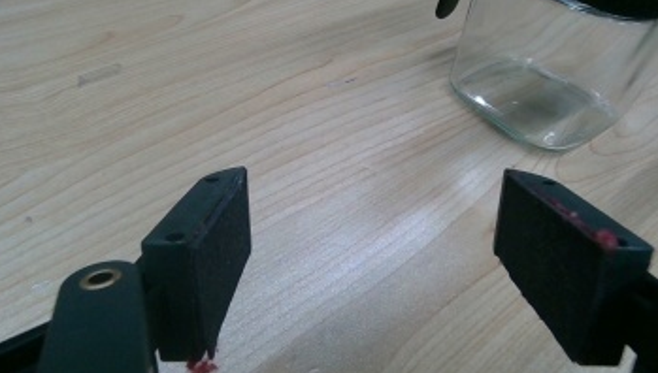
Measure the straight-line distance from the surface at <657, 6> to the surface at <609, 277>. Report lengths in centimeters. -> roughly 11.2 cm
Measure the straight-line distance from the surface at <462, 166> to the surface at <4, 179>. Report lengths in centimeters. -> roughly 18.9 cm
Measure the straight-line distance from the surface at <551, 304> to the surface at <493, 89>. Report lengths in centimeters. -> roughly 12.9 cm
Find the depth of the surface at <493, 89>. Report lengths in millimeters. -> roughly 185 mm
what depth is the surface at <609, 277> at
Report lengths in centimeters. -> roughly 6.5 cm
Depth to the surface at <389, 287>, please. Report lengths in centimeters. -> roughly 14.0 cm
